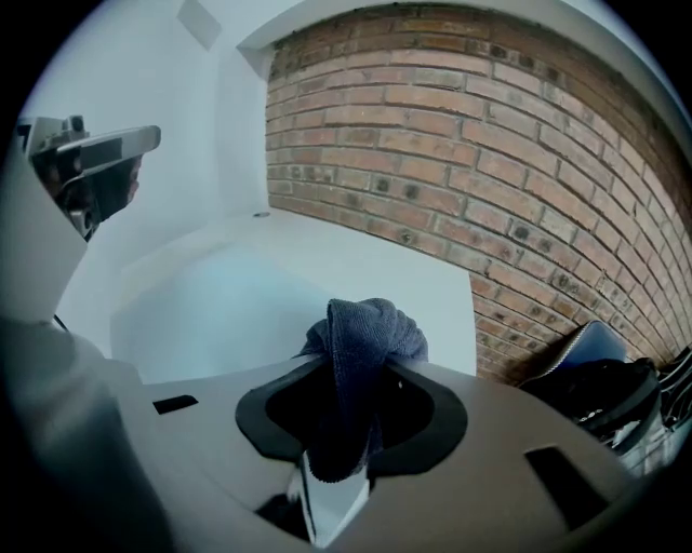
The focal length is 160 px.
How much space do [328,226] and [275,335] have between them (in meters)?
0.395

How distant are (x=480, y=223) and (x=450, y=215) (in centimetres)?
7.6

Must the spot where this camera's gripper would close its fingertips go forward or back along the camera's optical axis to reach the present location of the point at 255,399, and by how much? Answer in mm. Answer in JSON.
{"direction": "back", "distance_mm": 56}

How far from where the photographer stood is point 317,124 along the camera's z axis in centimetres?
39.0

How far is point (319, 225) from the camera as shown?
51.6 cm

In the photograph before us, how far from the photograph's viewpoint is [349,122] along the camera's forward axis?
0.350 m

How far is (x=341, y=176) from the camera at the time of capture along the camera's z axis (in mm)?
442

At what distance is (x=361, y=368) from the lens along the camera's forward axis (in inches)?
3.32

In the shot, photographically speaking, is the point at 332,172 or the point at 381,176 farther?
the point at 332,172

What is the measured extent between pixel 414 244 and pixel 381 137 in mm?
297

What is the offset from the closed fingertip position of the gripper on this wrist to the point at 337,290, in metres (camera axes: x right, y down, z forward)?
(-0.014, -0.023, 0.175)

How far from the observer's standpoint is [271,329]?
0.202m

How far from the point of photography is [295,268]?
1.042ft

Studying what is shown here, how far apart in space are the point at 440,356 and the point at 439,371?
0.155 meters

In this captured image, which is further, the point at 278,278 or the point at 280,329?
the point at 278,278

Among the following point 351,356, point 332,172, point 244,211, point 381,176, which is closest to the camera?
point 351,356

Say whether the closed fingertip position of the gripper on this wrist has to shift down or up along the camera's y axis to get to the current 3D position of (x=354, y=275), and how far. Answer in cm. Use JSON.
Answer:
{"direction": "up", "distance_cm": 4.7}

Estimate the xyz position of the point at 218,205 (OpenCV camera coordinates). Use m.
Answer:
(-0.485, -0.249, 0.484)

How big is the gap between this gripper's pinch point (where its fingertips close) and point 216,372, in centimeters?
16.5

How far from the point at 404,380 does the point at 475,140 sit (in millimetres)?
454

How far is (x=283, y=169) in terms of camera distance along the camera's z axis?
20.79 inches

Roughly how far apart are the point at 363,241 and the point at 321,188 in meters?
0.233

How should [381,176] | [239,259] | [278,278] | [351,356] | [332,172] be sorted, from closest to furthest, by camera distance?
1. [351,356]
2. [278,278]
3. [239,259]
4. [381,176]
5. [332,172]

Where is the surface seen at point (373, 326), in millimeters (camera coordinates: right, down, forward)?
(14, 32, 93)

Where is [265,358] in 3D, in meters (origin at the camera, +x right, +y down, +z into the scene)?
(-0.101, 0.102, 0.170)

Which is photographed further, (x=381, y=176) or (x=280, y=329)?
(x=381, y=176)

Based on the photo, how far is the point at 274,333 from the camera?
19.8 cm
